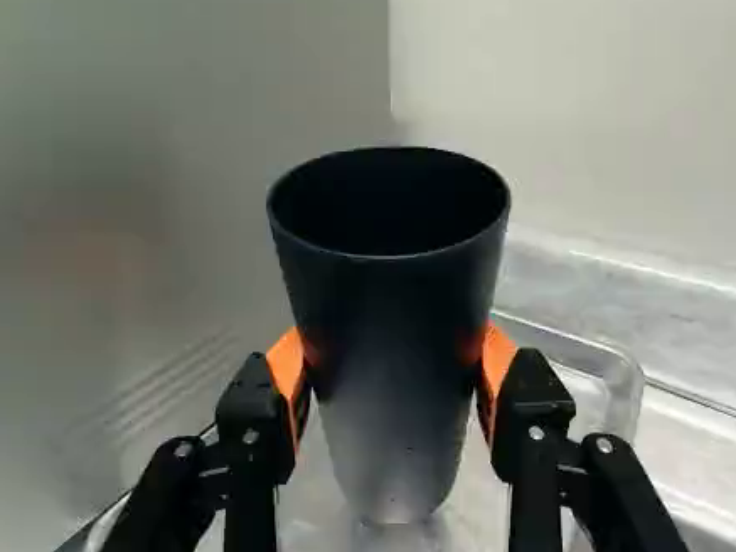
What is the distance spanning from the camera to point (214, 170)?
0.728 feet

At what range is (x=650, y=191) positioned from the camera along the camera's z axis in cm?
30.8

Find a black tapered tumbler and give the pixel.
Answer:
[401,421]

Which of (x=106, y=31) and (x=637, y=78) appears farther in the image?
(x=637, y=78)

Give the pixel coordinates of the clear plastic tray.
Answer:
(620, 377)

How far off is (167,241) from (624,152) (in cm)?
33.2

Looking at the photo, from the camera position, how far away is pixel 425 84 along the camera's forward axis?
0.38m

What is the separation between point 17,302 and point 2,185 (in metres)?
0.05

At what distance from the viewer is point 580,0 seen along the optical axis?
0.927 feet

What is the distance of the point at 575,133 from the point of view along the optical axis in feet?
1.06

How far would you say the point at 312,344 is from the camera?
0.395 ft

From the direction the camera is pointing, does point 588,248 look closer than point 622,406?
No

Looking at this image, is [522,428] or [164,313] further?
[164,313]

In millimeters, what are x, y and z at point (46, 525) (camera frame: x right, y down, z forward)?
(-159, 124, 209)

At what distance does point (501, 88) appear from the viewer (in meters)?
0.34

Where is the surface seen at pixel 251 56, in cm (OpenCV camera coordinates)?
(-6.4, -12.1, 22.1)

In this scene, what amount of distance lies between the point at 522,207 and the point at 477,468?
234 millimetres

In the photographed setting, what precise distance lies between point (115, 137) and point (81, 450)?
0.16m

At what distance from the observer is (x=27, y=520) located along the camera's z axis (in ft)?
0.66
